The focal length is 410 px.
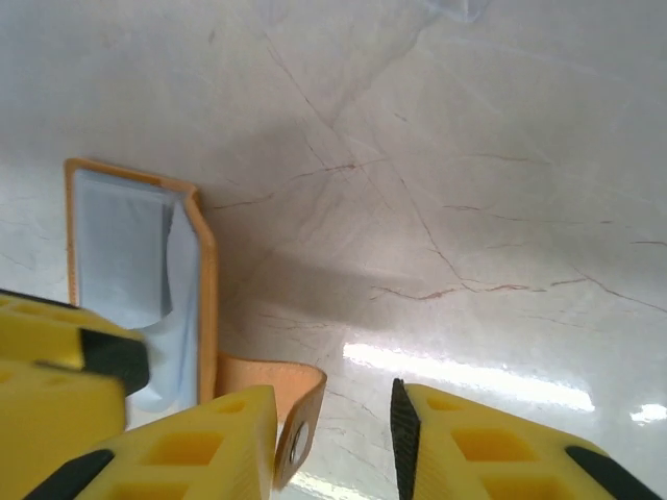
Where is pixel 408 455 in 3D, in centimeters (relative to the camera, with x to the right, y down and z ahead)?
(1.5, 3.8, 7.7)

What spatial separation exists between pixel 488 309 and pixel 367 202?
0.179 ft

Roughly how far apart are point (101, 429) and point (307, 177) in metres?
0.101

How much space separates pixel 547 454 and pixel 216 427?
0.053m

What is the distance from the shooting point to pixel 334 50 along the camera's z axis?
139 mm

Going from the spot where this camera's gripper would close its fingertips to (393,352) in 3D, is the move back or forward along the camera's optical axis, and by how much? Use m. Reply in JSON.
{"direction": "forward", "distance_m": 0.060}

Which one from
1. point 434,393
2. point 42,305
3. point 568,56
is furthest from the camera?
point 42,305

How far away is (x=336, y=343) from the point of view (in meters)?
0.163

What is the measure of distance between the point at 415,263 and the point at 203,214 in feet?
0.305

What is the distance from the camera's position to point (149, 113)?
0.582 ft

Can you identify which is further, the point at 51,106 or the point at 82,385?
the point at 51,106

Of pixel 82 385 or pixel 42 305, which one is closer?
pixel 82 385

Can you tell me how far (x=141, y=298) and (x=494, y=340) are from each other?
6.03 inches

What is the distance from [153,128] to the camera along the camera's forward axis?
0.178 m

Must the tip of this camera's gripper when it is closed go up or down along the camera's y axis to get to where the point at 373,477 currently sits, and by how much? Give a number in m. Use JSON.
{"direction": "down", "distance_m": 0.059}

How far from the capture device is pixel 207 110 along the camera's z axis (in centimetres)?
16.5

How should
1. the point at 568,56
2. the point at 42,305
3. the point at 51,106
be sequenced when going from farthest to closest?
the point at 51,106
the point at 42,305
the point at 568,56

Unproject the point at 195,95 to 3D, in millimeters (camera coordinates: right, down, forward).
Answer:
(-54, -64, 166)

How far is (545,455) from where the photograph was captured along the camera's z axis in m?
0.060

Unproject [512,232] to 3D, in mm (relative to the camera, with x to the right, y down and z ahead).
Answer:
(57, -6, 127)

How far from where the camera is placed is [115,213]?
7.39 inches

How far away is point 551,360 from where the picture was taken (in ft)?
0.428

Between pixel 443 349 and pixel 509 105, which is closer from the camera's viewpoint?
pixel 509 105

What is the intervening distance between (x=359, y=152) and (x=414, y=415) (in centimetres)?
9.4

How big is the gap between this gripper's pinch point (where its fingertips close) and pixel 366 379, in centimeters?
7.0

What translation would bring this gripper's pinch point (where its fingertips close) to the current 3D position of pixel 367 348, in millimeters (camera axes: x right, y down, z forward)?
(13, 2, 65)

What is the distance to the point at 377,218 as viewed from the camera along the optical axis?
0.474 ft
